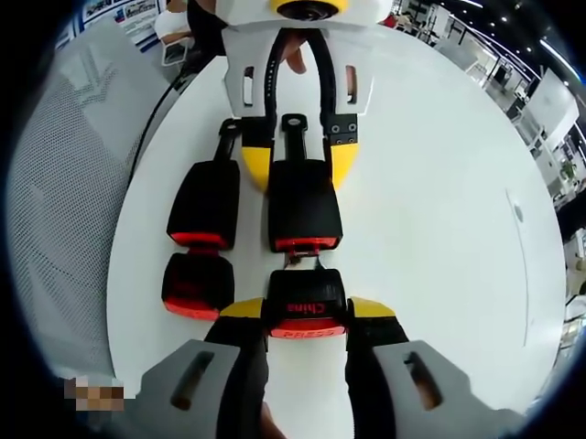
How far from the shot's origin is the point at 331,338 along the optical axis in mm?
121

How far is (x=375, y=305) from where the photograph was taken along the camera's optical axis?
88 millimetres

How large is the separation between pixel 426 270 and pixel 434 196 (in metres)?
0.088

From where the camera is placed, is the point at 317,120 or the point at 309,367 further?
the point at 317,120

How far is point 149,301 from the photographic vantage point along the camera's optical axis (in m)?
0.119

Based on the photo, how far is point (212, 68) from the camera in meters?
0.274

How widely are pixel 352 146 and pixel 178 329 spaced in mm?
193

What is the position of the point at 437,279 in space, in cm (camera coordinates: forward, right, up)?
(14.2, 12.9, -5.7)

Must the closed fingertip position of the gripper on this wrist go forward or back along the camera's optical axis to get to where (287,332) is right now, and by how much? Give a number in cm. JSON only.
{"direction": "back", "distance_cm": 2.4}

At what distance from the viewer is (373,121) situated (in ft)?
0.717

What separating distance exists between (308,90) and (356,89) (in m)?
0.177

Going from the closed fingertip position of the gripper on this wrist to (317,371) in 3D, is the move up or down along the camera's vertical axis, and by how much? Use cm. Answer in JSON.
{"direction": "down", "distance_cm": 5.1}

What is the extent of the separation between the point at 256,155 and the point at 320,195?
53mm

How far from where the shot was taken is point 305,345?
0.118 meters

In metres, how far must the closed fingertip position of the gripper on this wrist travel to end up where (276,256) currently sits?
0.043

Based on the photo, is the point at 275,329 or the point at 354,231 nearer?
the point at 275,329

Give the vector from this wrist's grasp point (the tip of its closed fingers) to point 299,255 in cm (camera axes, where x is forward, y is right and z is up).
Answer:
(0.5, -0.4, 3.6)

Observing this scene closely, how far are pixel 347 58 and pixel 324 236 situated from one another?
0.112 m

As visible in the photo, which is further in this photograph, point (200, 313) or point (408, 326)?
point (408, 326)

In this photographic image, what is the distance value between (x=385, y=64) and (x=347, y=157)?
41.3 centimetres

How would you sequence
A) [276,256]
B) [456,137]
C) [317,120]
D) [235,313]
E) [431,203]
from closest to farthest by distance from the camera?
1. [235,313]
2. [276,256]
3. [431,203]
4. [317,120]
5. [456,137]

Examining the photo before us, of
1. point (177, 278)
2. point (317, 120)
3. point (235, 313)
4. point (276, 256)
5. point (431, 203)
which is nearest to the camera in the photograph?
point (235, 313)

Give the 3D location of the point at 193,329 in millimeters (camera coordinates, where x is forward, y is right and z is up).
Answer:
(115, -81, -86)

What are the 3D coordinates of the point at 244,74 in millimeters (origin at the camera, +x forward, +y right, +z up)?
(89, -33, 86)

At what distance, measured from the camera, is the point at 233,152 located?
7.12 inches

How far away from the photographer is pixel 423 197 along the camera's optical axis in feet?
0.581

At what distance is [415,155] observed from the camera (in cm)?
20.1
